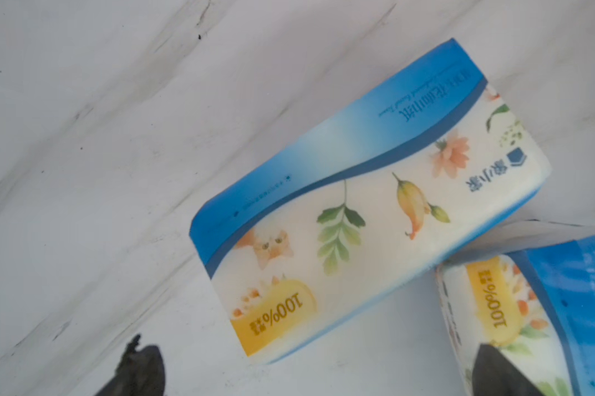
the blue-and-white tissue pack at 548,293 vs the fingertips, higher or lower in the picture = higher
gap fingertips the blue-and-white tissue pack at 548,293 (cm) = 8.6
